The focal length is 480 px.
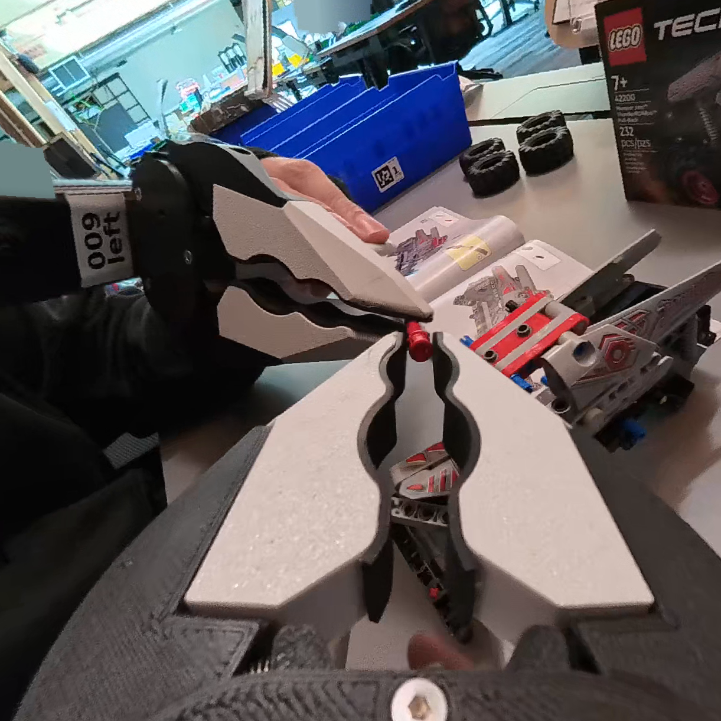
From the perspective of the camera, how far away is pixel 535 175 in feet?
1.631

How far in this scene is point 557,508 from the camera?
0.239 feet

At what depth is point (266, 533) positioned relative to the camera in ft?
0.244

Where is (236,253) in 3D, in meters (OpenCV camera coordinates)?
(-0.047, -0.042, 0.199)

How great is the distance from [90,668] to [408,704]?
0.125ft

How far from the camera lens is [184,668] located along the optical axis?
0.191 feet

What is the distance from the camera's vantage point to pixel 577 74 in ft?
2.255

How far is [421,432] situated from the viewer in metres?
0.296

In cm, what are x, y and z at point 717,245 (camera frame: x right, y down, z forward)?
(23.2, -7.5, 28.4)

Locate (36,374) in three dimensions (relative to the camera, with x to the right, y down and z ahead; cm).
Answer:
(-25.2, 1.2, 41.4)

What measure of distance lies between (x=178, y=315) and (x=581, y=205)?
34.8 cm

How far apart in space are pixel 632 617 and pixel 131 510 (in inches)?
14.32

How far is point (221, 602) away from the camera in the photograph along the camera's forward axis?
6.5 cm

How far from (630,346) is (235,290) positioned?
6.11 inches

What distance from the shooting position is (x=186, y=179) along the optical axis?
0.689 ft

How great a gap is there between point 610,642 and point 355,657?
0.187m

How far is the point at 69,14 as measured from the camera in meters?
5.277
